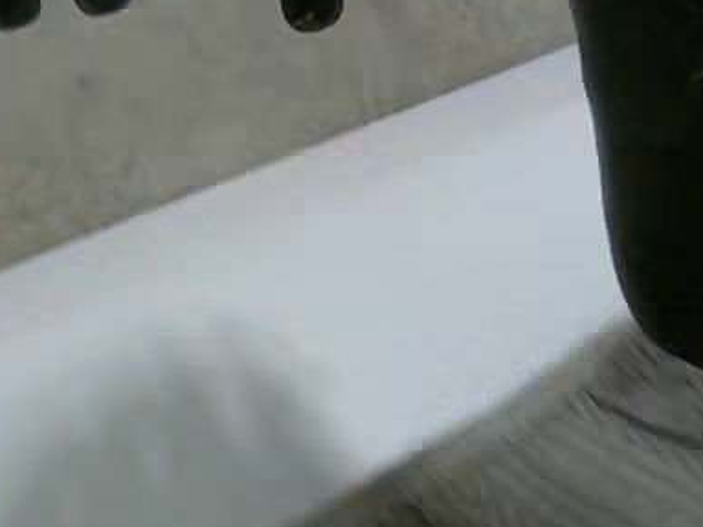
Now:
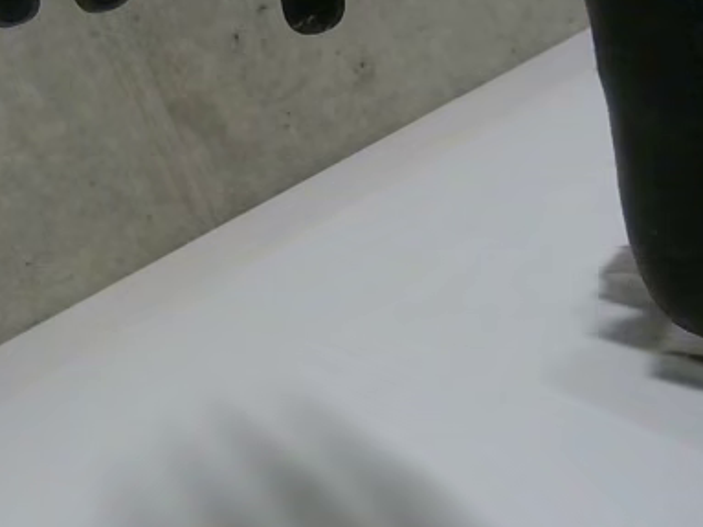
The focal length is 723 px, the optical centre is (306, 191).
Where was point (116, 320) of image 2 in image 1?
[292, 197]
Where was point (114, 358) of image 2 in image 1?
[316, 232]
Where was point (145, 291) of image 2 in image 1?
[317, 171]
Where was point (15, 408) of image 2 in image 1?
[193, 276]
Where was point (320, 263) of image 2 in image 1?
[568, 150]
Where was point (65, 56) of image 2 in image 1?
out of view
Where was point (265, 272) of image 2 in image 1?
[489, 157]
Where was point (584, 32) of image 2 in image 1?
out of view
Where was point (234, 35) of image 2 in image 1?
out of view
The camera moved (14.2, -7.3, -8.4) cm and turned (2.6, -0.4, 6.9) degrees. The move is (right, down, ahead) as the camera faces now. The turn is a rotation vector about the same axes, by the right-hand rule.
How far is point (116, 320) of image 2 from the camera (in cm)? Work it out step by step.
Same point in image 1: (292, 197)
Lens distortion: small
Without the rotation = (292, 197) rotated by (-2.6, 0.4, -6.9) degrees = (300, 231)
Shift in x = 300 − 116 = 184 px
Pixels from centre = 300 − 306 = -6 px
Depth = (focal length × move right − pixels from centre × move ahead) ÷ shift = (723 × 14.2 − (-6) × (-8.4)) ÷ 184 = (10266.6 − 50.4) ÷ 184 = 10216.2 ÷ 184 = 55.5 cm
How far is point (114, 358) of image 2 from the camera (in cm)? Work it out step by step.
Same point in image 1: (316, 232)
Lens distortion: small
Without the rotation = (316, 232) rotated by (-2.6, 0.4, -6.9) degrees = (328, 263)
Shift in x = 328 − 114 = 214 px
Pixels from centre = 328 − 306 = 22 px
Depth = (focal length × move right − pixels from centre × move ahead) ÷ shift = (723 × 14.2 − 22 × (-8.4)) ÷ 214 = (10266.6 − (-184.8)) ÷ 214 = 10451.4 ÷ 214 = 48.8 cm
